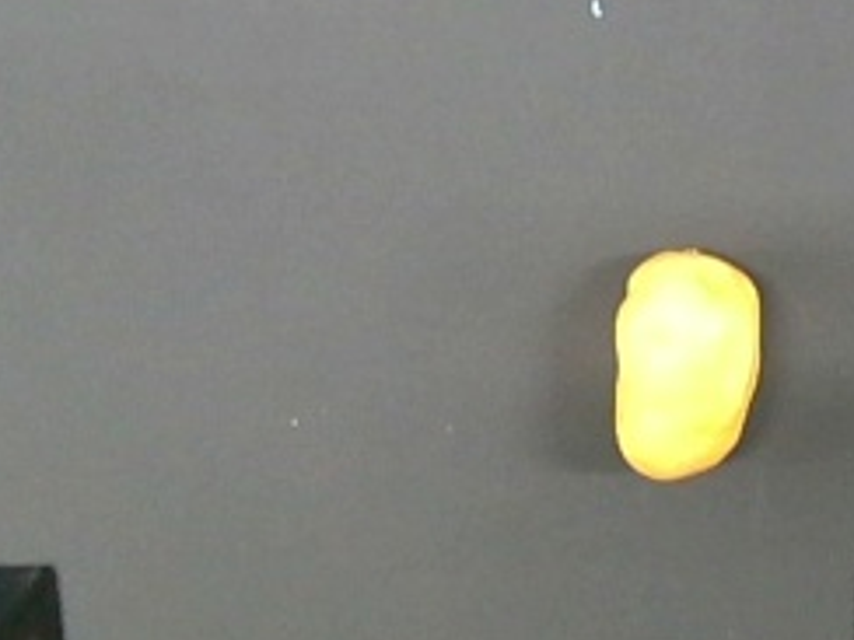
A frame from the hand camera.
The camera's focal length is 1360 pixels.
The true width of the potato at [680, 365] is 0.057 metres.
